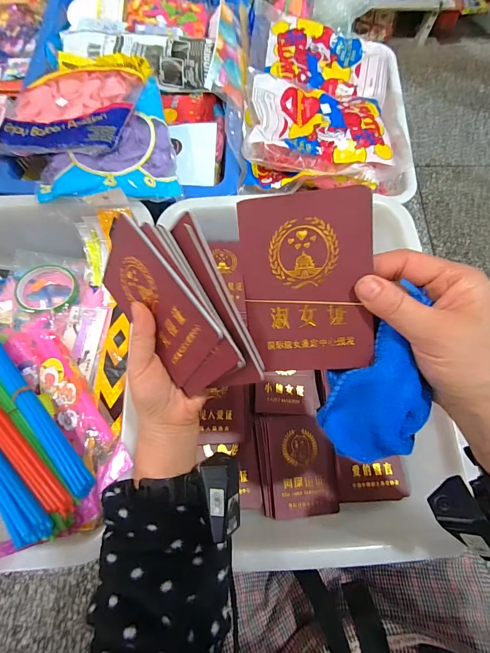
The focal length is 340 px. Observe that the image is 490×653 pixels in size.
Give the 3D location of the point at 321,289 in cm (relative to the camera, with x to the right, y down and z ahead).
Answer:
(5.2, -2.5, 22.9)

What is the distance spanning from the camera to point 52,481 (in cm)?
35.8

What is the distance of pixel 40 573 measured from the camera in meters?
0.878

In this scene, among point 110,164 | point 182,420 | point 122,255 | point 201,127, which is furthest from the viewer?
point 201,127

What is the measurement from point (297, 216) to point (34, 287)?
45.3 centimetres

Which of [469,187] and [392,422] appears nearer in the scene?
[392,422]

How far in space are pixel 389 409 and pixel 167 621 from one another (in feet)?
0.769

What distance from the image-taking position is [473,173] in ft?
4.342

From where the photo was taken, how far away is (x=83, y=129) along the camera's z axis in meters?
0.475

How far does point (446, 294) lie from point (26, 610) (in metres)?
1.204

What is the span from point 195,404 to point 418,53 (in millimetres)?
1960

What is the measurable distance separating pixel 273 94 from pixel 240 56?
0.094 meters

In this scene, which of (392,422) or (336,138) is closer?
(392,422)

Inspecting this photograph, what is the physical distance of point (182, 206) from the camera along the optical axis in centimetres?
46.9

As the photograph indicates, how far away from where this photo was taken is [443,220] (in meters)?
1.256

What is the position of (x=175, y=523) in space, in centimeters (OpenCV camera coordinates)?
(-5.8, 16.5, 27.6)

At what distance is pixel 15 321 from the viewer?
1.647 ft

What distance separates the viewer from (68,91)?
1.717ft

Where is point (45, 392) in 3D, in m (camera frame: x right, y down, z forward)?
(-0.254, 0.085, 0.426)

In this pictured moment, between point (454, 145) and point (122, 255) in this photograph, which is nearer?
point (122, 255)

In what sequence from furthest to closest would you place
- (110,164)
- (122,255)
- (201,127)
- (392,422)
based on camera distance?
(201,127) > (110,164) > (122,255) > (392,422)

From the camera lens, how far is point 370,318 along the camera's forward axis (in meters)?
0.224

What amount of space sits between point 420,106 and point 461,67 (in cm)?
29.1
